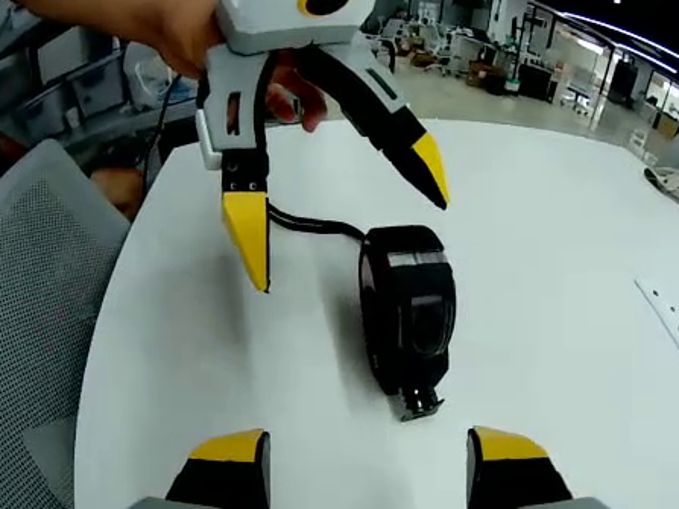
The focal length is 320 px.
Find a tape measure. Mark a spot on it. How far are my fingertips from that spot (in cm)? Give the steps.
Where the fingertips would meet: at (380, 428), depth ≈ 12.5 cm
Tape measure: at (406, 281), depth ≈ 16.5 cm
Ahead = object depth − fingertip depth = 16.5 − 12.5 = 4.0 cm
Right of the fingertips ≈ 1.4 cm
Down from the fingertips ≈ -6.2 cm
Distance = √(ahead² + right² + down²) = √(4.0² + 1.4² + (-6.2)²) = 7.5 cm
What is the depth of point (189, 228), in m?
0.305
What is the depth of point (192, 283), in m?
0.255
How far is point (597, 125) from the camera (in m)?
3.545
